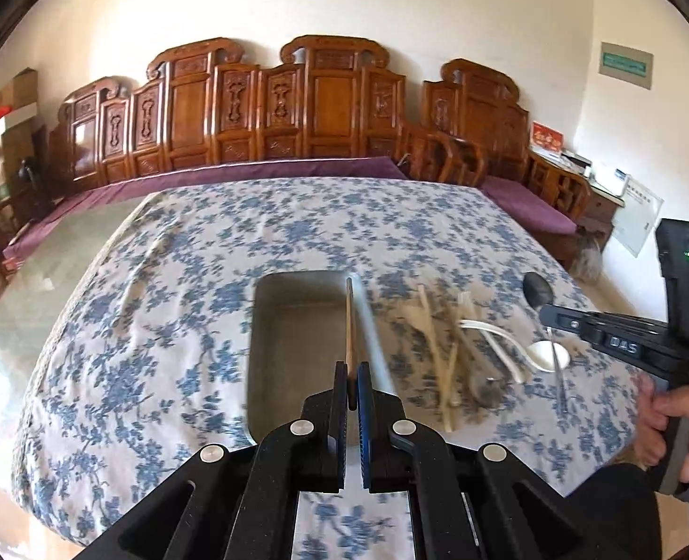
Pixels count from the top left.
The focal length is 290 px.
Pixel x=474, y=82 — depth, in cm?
119.3 centimetres.
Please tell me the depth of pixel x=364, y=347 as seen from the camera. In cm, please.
28.9 centimetres.
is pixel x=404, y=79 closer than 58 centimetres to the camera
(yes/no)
No.
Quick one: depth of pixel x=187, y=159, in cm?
119.6 centimetres.
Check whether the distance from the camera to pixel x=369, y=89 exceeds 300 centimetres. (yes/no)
No.
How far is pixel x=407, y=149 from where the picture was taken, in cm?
121.9 centimetres.
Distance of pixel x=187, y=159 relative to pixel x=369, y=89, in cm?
95.0 centimetres.
